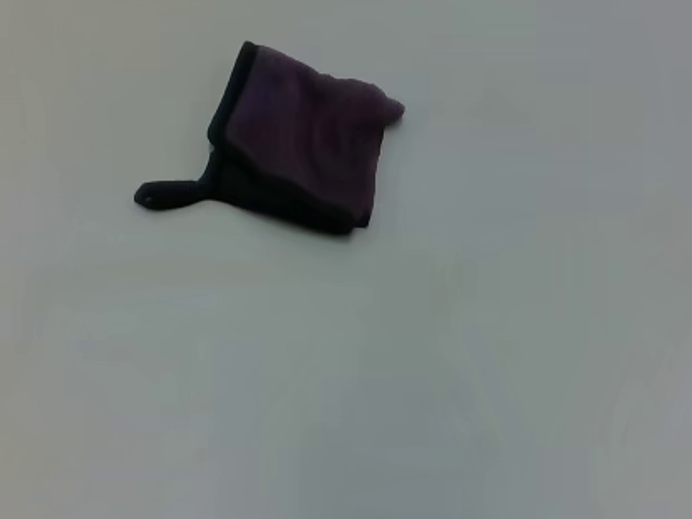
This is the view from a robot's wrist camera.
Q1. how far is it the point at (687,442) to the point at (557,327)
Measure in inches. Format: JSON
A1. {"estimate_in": 3.5}

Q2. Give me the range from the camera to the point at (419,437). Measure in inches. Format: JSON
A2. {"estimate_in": 20.2}

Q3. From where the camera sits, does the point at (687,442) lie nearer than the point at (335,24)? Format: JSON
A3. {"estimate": true}

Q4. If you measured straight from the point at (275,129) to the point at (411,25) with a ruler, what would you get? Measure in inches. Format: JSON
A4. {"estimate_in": 5.9}

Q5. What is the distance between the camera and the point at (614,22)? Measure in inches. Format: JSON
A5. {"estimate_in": 27.9}

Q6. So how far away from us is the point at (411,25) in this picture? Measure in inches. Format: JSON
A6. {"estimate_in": 27.1}

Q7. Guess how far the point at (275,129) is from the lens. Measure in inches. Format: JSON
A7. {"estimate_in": 23.4}

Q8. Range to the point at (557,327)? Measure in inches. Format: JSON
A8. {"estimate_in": 22.0}

